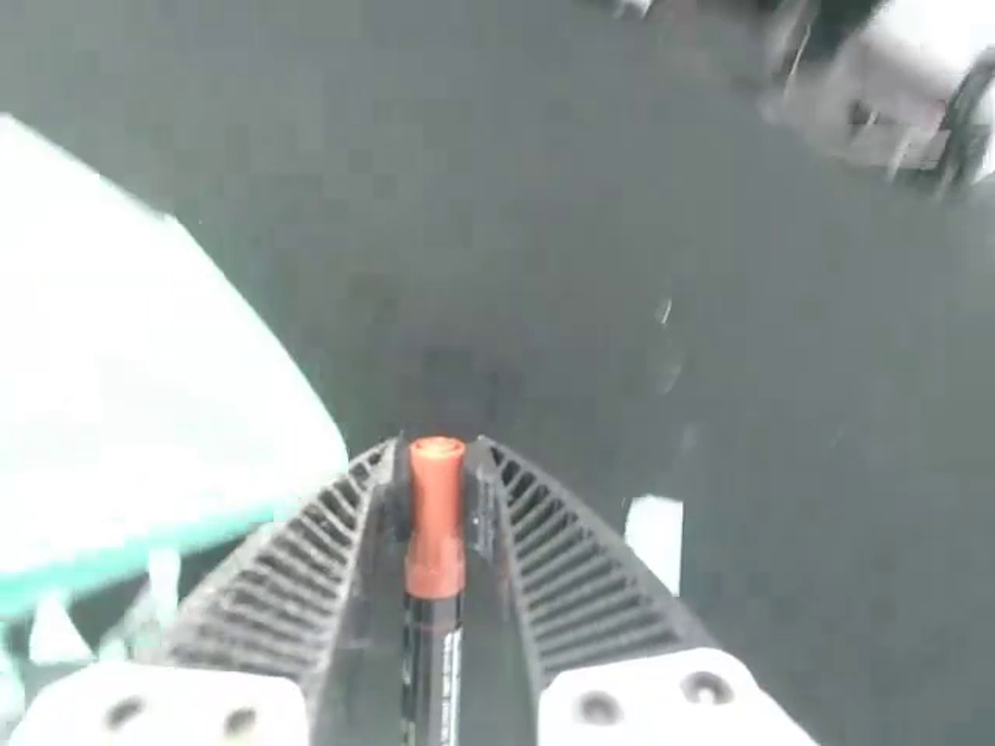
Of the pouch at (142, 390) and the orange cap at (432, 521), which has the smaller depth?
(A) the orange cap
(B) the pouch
A
